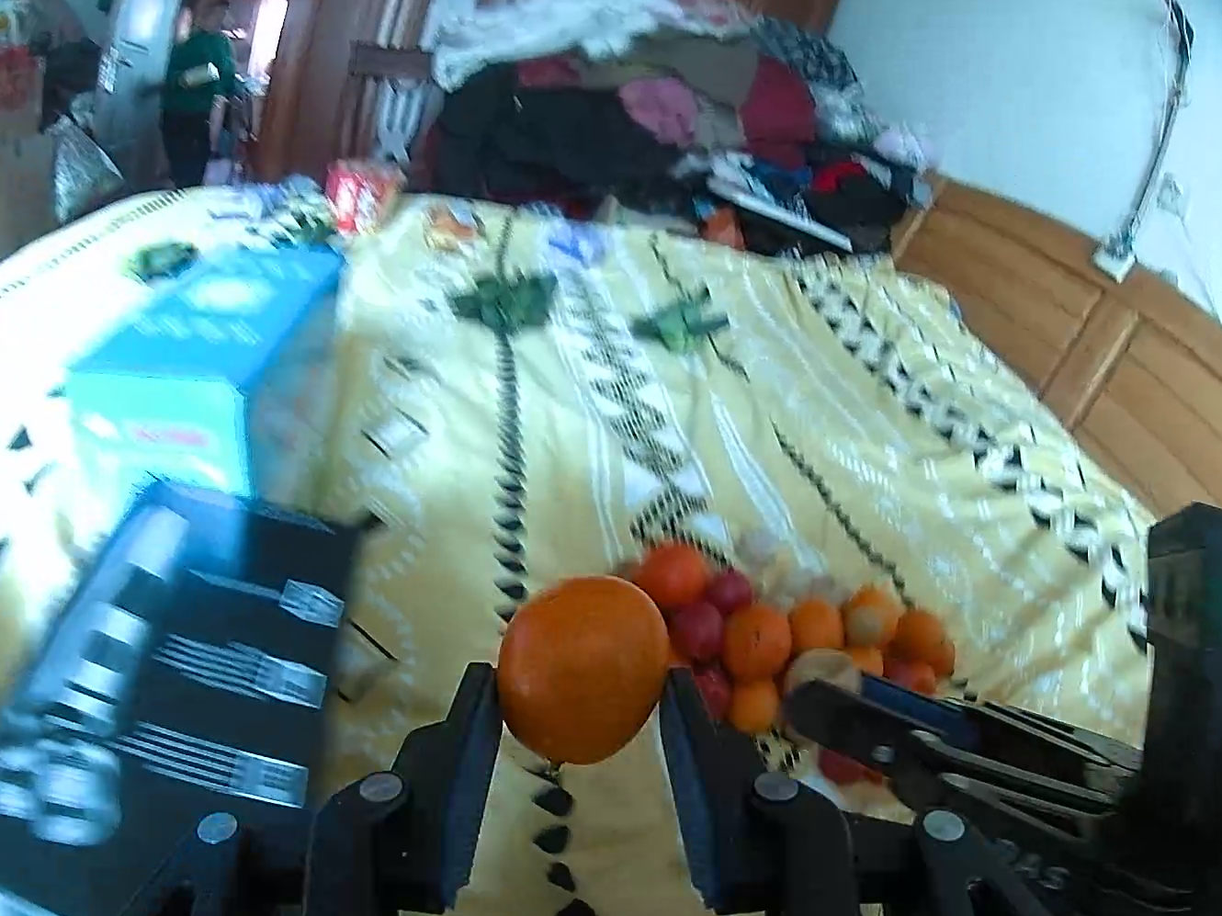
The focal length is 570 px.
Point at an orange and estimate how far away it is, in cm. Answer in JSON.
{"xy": [584, 669], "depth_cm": 9.8}
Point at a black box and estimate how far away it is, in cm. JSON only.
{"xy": [157, 681], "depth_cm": 10.8}
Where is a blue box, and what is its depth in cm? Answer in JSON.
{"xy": [212, 368], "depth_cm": 15.0}
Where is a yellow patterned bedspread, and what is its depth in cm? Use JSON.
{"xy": [819, 405], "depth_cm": 67.3}
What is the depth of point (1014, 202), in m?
0.839
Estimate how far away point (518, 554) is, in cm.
33.5
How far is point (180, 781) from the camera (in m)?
0.093
